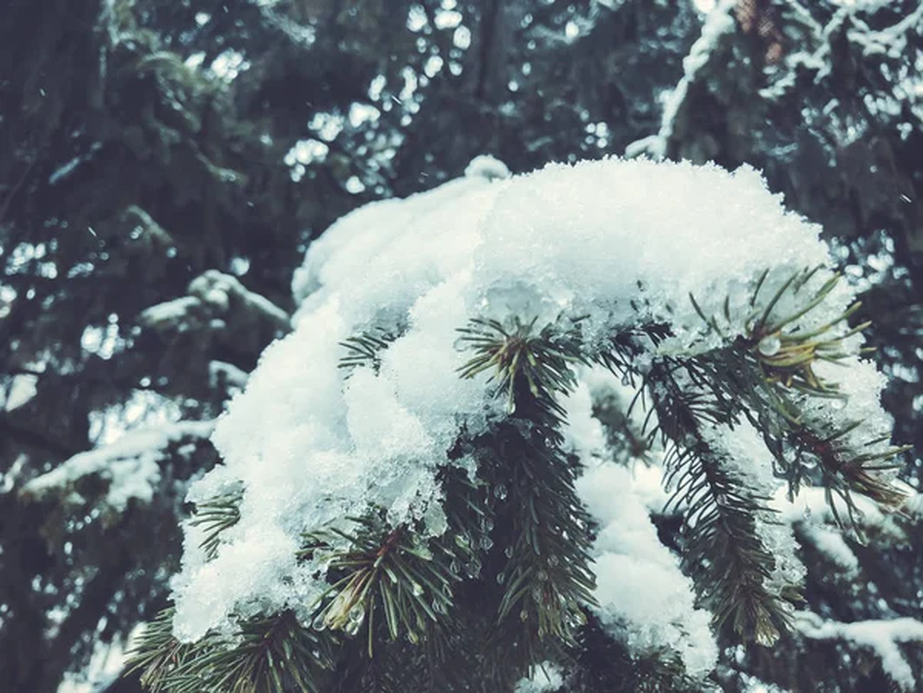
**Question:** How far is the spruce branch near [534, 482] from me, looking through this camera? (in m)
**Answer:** roughly 0.300 m

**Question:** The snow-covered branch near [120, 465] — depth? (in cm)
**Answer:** roughly 90.2 cm

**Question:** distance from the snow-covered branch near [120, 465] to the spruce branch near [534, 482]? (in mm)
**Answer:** roughly 742 mm

